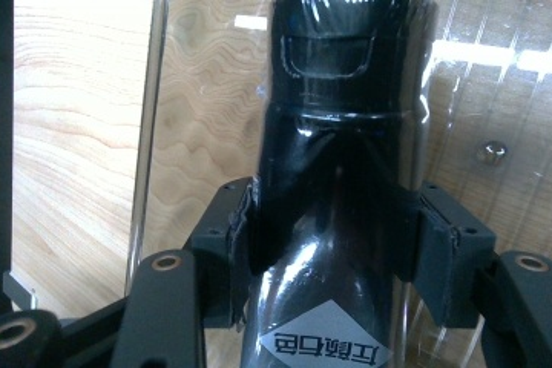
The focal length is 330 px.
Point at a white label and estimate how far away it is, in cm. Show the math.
Position in the image: (322, 341)
Edges: (264, 334), (368, 334)
Size in pixels = 368 - 264 = 104 px
Actual size ≈ 2.4 cm
Distance = focal length · actual size / size in pixels = 330 · 2.4 / 104 = 7.6 cm
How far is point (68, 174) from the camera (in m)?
0.234
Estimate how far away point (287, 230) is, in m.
0.077
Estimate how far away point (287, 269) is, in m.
0.077
